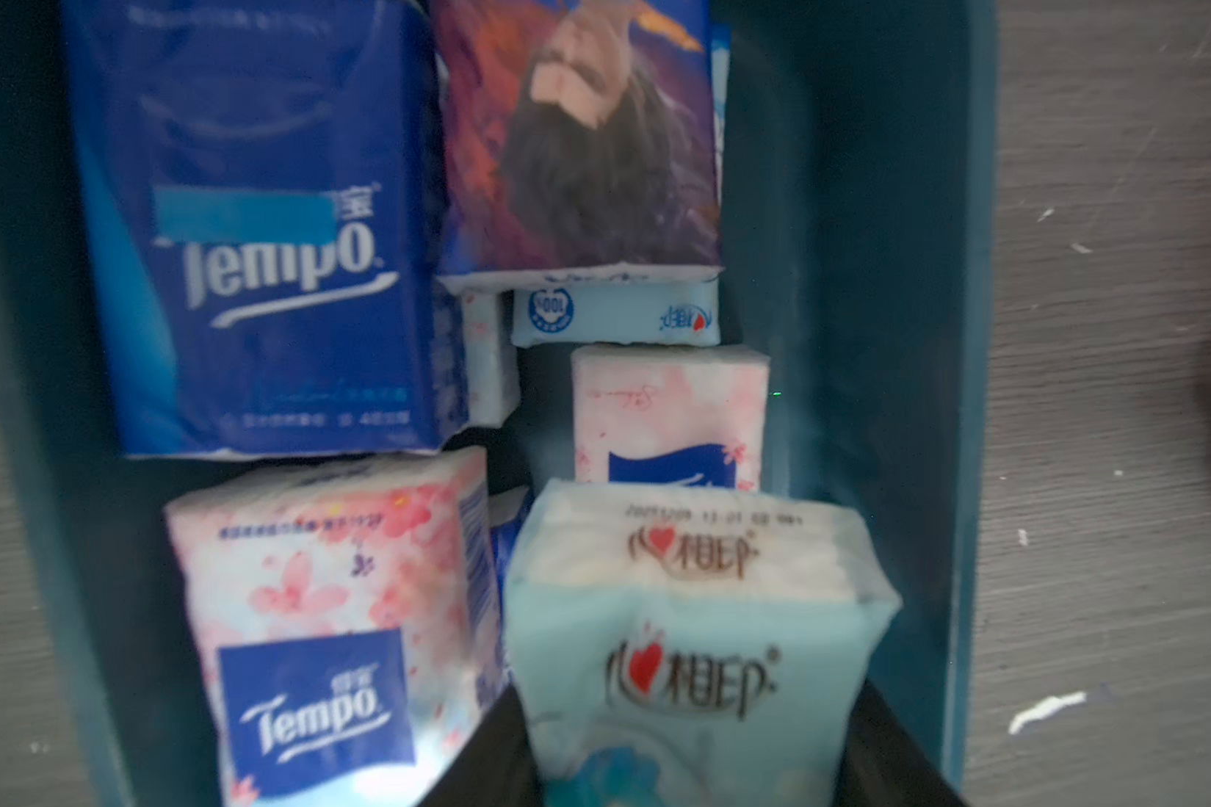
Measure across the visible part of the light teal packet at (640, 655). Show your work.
Physical span ≈ 4.3 cm
Opposite edges: (507, 655), (871, 655)
Apparent span = 871 - 507 = 364 px
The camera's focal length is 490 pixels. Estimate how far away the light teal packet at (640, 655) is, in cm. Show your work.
Distance from the camera = focal length · physical span / apparent span = 490 · 4.3 / 364 = 5.8 cm
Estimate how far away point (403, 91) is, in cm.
8.2
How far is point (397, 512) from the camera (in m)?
0.092
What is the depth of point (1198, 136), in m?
0.168
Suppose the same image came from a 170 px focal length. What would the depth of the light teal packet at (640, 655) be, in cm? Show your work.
Distance from the camera = focal length · physical span / apparent span = 170 · 4.3 / 364 = 2.0 cm
